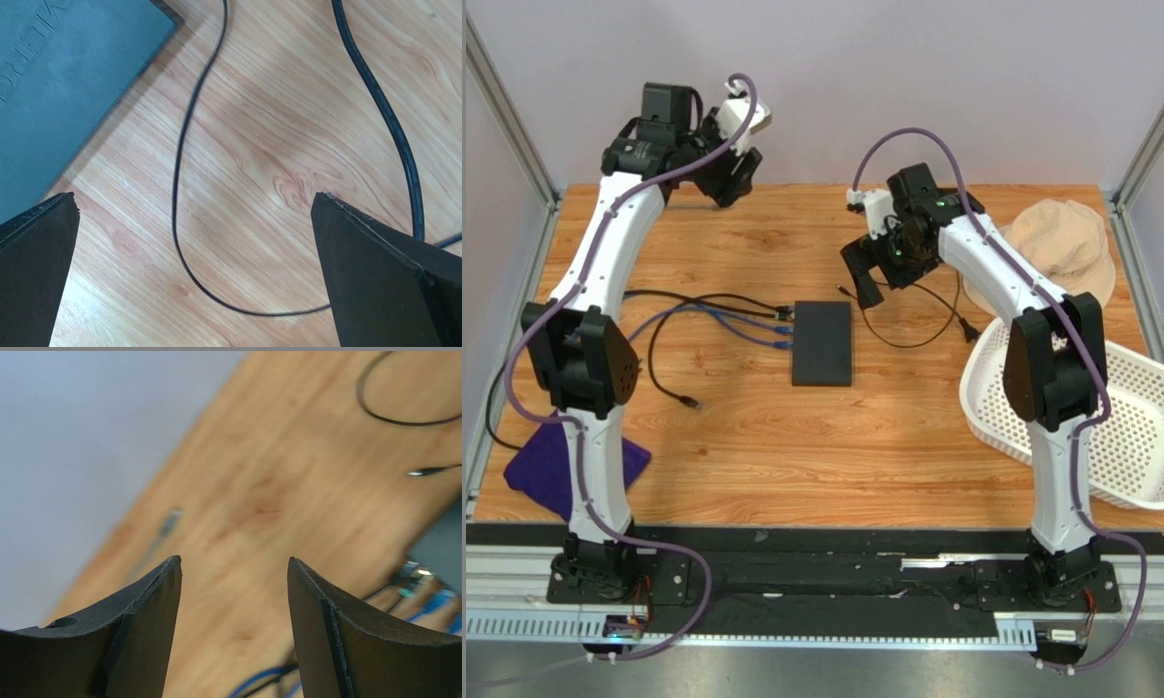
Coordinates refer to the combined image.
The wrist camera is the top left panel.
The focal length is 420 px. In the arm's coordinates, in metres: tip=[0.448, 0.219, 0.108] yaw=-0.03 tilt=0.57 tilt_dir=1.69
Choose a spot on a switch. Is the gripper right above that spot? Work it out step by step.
Switch: at (18, 57)
Spot straight below the gripper: (210, 135)
Offset right in the picture: about -0.093 m
Offset up in the picture: about 0.044 m
Picture right, in the arm's axes = (cos(yaw), sin(yaw)) = (cos(-0.03), sin(-0.03)) = (1.000, -0.030)
Picture up, in the arm's axes = (-sin(yaw), cos(yaw)) = (0.030, 1.000)
Move = offset right * picture right + offset up * picture up = -0.093 * (1.000, -0.030) + 0.044 * (0.030, 1.000) = (-0.092, 0.047) m
New position = tip + move = (0.448, 0.219) + (-0.092, 0.047) = (0.356, 0.266) m
Length of the move = sqrt((-0.092)^2 + 0.047^2) = 0.103 m
Lined up (within 0.02 m)? 0.103 >= 0.02, so no
